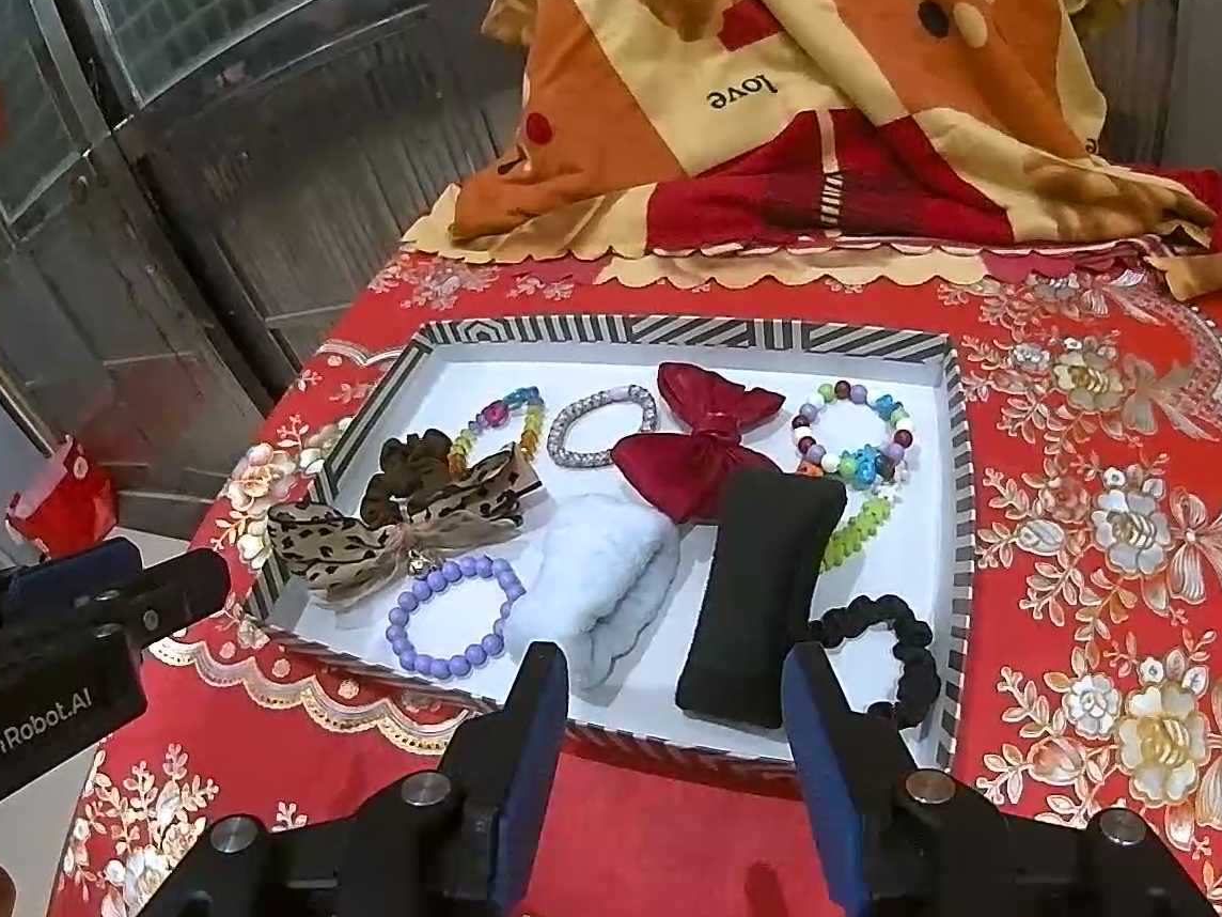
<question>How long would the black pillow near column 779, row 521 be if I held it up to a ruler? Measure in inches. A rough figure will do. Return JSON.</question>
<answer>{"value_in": 4}</answer>
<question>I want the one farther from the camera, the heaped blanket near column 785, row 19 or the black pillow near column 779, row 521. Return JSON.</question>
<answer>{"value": "heaped blanket"}</answer>
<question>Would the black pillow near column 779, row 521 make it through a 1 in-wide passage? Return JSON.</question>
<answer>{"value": false}</answer>
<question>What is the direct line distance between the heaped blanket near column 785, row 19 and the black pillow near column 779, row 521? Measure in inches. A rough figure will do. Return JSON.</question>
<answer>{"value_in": 17}</answer>
